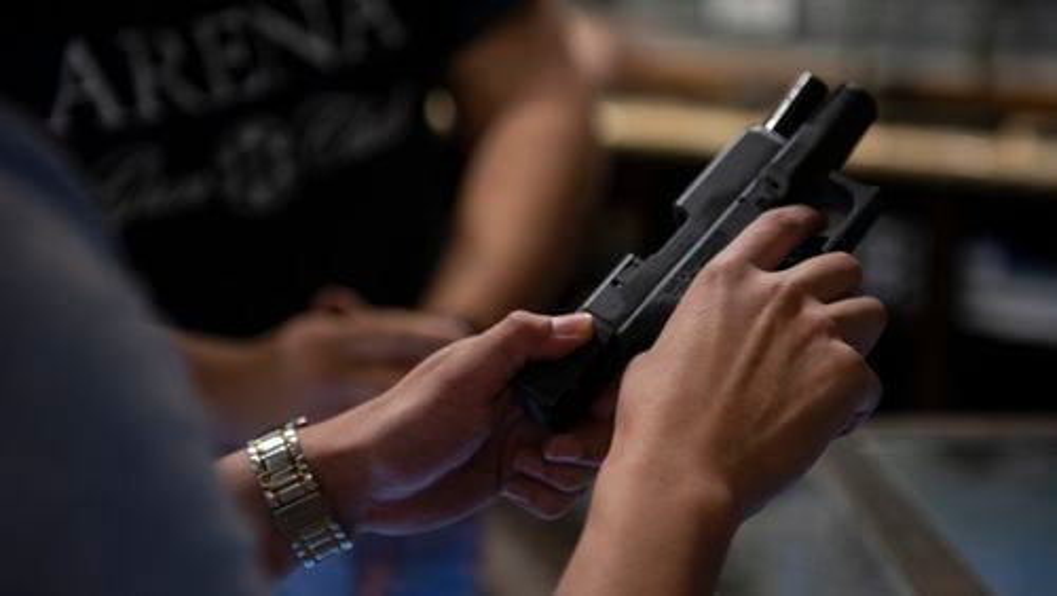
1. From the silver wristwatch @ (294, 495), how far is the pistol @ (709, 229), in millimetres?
210 millimetres
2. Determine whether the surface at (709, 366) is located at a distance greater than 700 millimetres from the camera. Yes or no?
yes
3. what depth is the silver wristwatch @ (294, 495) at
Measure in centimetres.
105.4 centimetres
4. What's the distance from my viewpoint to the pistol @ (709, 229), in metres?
1.007 metres
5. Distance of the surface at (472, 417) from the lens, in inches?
40.4 inches
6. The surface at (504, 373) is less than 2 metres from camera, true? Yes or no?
yes
